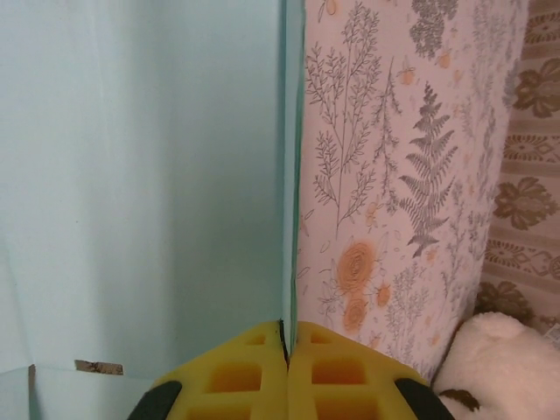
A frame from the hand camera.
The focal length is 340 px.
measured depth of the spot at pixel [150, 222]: 158 millimeters
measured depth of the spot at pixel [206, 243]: 169 millimeters
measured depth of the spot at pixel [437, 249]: 353 millimeters
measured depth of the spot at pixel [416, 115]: 280 millimeters
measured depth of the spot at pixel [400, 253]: 306 millimeters
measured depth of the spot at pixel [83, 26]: 127 millimeters
